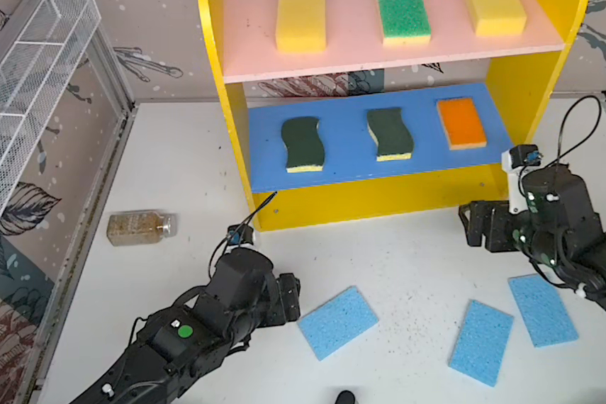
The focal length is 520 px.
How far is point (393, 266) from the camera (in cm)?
95.4
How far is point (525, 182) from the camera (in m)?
0.61
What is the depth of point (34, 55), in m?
0.88
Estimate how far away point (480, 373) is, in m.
0.82
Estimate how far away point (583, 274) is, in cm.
55.0
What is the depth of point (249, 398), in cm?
81.5
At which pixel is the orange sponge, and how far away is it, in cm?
(463, 129), 96.7 cm
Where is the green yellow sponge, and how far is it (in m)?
(404, 23), 0.739 m
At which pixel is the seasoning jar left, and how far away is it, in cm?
(133, 227), 96.1 cm
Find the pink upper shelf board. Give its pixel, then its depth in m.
(352, 28), 0.758 m
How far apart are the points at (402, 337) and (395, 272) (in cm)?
11.3
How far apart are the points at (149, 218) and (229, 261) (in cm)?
43.2
